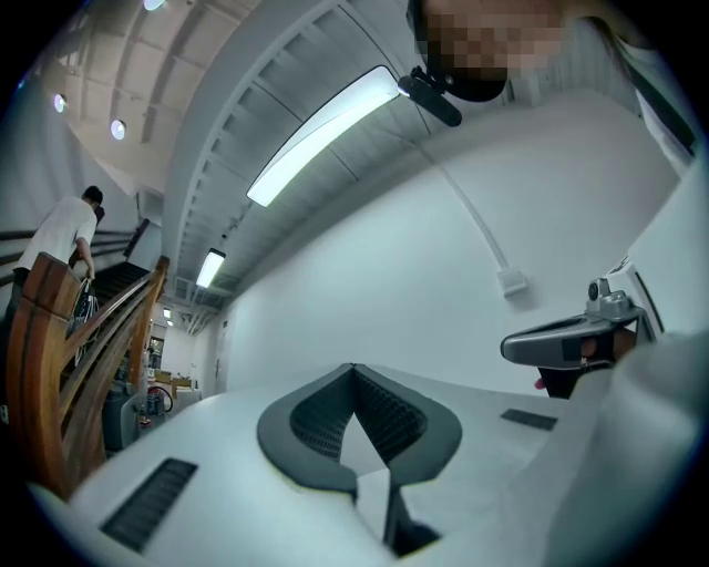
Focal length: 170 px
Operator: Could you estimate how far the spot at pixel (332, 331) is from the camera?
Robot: 984 mm
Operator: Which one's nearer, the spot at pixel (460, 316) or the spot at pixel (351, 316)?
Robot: the spot at pixel (460, 316)
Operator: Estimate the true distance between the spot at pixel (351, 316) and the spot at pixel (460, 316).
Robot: 554 mm
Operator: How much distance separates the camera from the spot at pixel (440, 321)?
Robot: 632 mm
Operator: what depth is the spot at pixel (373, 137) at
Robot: 1072 mm
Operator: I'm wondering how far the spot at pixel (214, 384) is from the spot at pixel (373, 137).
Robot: 4571 mm
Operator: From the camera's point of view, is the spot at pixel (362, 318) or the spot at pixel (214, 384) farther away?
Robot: the spot at pixel (214, 384)
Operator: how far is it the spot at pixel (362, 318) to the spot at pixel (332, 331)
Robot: 229 mm
